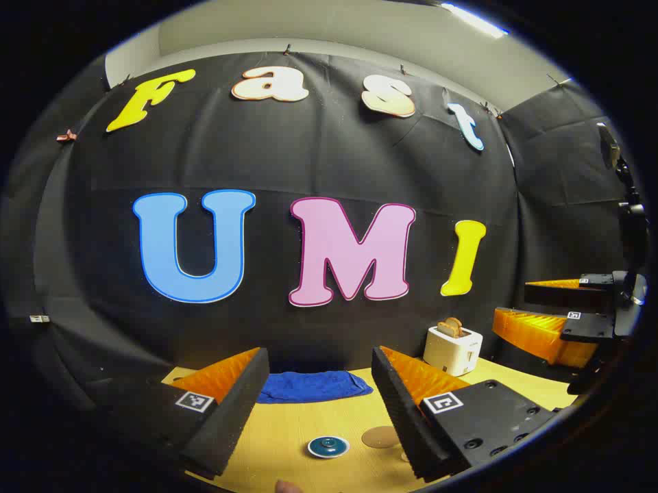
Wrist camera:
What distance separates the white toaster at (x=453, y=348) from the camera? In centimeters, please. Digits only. 52.6
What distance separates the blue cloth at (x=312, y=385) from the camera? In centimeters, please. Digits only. 53.8
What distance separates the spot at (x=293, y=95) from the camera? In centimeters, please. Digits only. 53.2
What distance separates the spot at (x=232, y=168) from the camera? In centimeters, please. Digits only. 48.2
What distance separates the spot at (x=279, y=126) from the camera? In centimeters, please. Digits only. 52.2
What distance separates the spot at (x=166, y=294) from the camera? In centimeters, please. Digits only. 42.6
